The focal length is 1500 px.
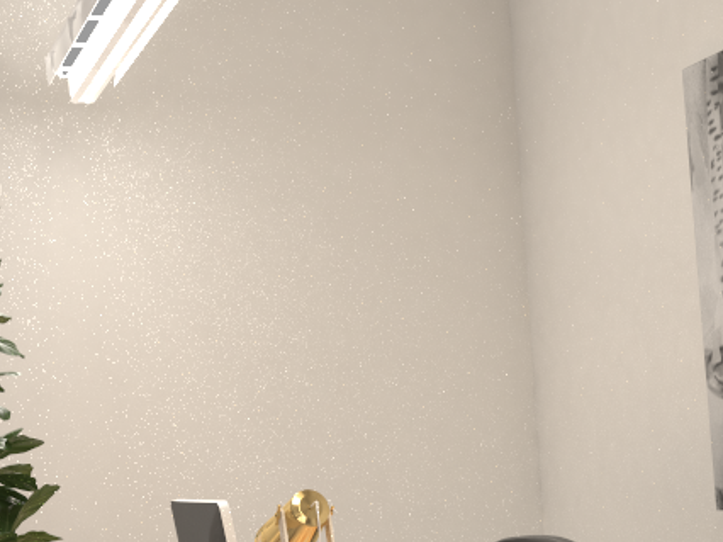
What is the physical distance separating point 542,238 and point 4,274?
1773mm

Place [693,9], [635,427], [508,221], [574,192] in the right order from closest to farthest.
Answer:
[693,9] < [635,427] < [574,192] < [508,221]

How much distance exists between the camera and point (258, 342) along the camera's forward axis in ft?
15.8

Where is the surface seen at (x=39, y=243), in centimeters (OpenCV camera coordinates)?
(-100, -9, 462)

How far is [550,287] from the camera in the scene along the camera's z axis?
5025mm

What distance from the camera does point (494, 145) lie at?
5.21 metres

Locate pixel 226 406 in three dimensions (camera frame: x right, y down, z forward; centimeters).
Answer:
(-43, 43, 475)

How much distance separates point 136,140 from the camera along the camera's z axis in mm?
4776

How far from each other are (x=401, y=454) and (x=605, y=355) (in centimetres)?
74

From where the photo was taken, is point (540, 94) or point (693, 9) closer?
point (693, 9)

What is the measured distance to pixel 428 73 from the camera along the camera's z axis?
5164 millimetres

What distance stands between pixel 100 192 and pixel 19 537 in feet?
8.44

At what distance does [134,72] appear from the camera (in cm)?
481

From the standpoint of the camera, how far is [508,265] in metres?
5.16

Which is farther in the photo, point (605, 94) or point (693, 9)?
point (605, 94)

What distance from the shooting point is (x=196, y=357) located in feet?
15.6

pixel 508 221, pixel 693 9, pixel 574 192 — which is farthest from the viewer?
pixel 508 221

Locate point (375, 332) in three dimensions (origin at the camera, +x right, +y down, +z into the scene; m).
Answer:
(0.04, 0.20, 4.97)

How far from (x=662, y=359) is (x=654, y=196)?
467 mm

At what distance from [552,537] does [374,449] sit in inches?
45.8

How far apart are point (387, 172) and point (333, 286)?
43cm

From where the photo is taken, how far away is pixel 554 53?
5003mm

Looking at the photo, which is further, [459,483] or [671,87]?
[459,483]
